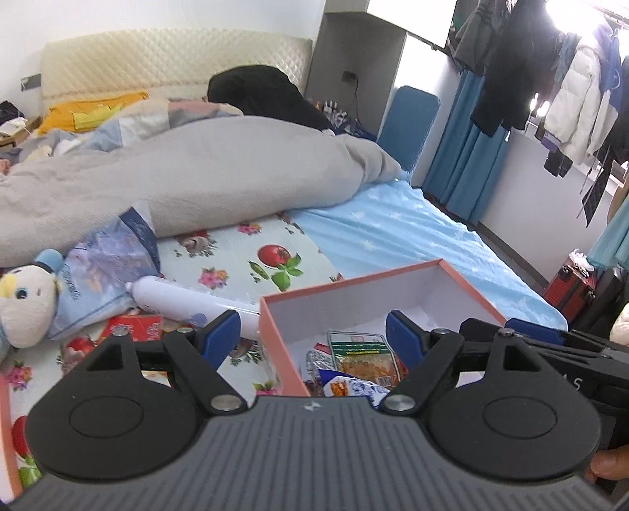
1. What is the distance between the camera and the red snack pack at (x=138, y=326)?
~37.8 centimetres.
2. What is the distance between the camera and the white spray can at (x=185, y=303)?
~39.8 centimetres.
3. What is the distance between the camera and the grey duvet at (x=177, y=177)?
~62.2 centimetres.
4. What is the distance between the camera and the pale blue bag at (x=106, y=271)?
~39.3 centimetres.
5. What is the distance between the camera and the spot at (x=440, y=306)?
~50.8 centimetres.
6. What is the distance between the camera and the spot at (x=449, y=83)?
~191.0 centimetres.
